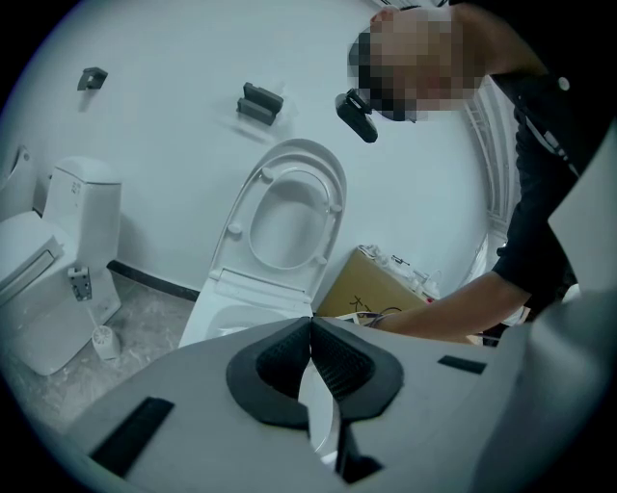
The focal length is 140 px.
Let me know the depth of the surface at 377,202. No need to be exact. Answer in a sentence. The estimated depth of the surface at 377,202 from the camera is 81 cm.
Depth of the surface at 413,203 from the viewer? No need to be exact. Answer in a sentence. In this image, the depth of the surface at 413,203 is roughly 88 cm.
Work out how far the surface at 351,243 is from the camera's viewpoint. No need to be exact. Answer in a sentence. The distance from the camera to the surface at 351,243 is 87 cm.
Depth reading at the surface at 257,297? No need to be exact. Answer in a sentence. The surface at 257,297 lies at roughly 43 cm from the camera.
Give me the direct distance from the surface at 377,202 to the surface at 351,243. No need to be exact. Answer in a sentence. The surface at 377,202 and the surface at 351,243 are 29 cm apart.
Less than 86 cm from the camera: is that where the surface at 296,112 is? yes
